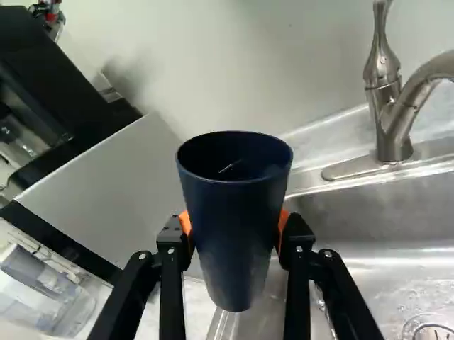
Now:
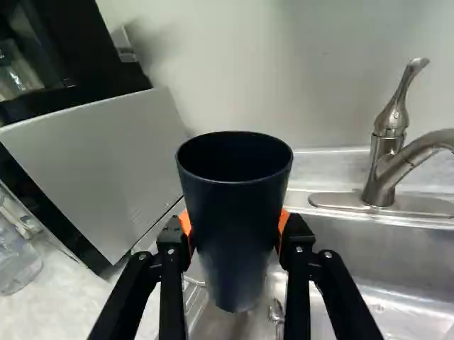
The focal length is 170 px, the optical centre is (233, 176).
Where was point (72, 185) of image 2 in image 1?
[95, 225]
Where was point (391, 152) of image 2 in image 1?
[392, 100]
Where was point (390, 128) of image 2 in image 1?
[381, 76]
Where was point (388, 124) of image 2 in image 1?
[377, 72]
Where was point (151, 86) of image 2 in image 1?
[141, 115]
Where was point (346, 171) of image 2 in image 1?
[354, 135]
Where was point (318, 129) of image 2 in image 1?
[310, 102]
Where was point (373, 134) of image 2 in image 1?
[366, 88]
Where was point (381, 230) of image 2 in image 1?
[408, 186]
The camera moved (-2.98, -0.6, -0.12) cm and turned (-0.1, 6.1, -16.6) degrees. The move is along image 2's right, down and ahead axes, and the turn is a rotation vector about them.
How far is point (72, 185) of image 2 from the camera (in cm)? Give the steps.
Match in image 1: (95, 225)
Lens distortion: small
Corrected for the turn = (95, 225) rotated by (0.1, -6.1, 16.6) degrees = (53, 181)
Parallax in x = 53 - 72 = -19 px
Pixels from centre = 53 - 233 = -180 px
Depth = (focal length · move right - pixels from centre · move ahead) / parallax = (170 · (-2.98) - (-180) · (-0.12)) / (-19) = (-506.6 - 21.6) / (-19) = -528.2 / (-19) = 27.8 cm
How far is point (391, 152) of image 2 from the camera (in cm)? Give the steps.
Match in image 1: (392, 100)
Lens distortion: small
Corrected for the turn = (392, 100) rotated by (0.1, -6.1, 16.6) degrees = (374, 148)
Parallax in x = 374 - 391 = -17 px
Pixels from centre = 374 - 233 = 141 px
Depth = (focal length · move right - pixels from centre · move ahead) / parallax = (170 · (-2.98) - 141 · (-0.12)) / (-17) = (-506.6 - (-16.92)) / (-17) = -489.68 / (-17) = 28.8 cm
